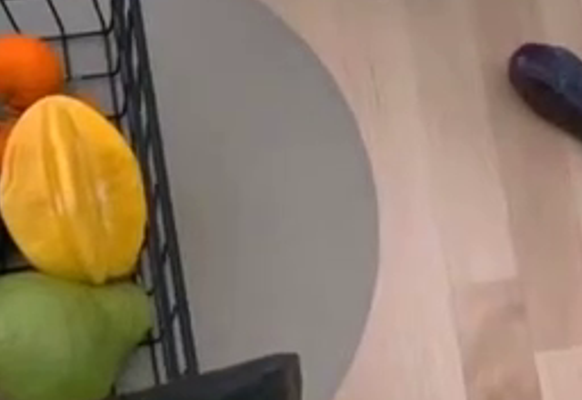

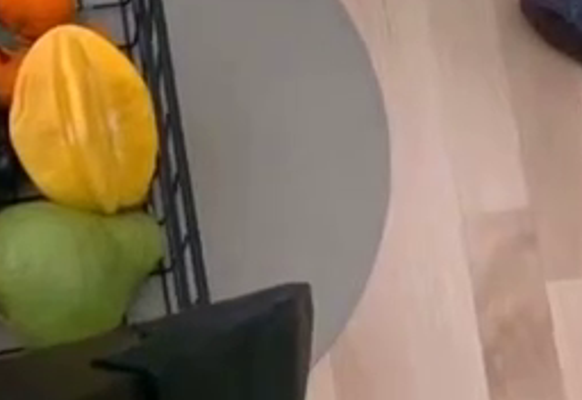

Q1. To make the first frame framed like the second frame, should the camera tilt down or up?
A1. down

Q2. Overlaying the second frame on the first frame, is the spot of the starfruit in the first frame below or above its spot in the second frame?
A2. below

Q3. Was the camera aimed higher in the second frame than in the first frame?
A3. no

